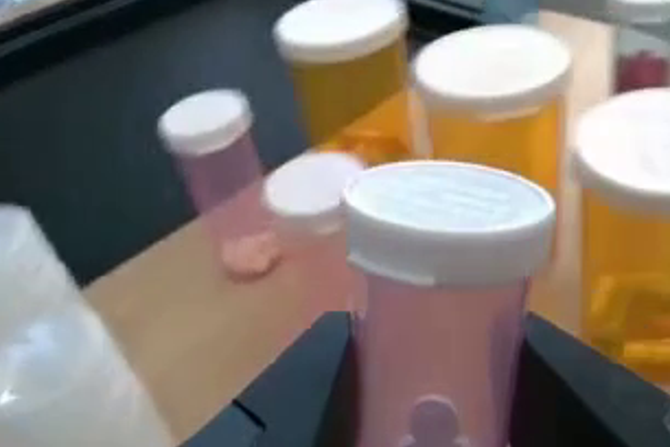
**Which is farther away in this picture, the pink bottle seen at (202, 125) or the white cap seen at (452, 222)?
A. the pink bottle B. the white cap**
A

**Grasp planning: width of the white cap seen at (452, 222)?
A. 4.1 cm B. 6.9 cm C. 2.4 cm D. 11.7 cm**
C

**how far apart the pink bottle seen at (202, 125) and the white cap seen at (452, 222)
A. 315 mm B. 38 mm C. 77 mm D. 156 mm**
D

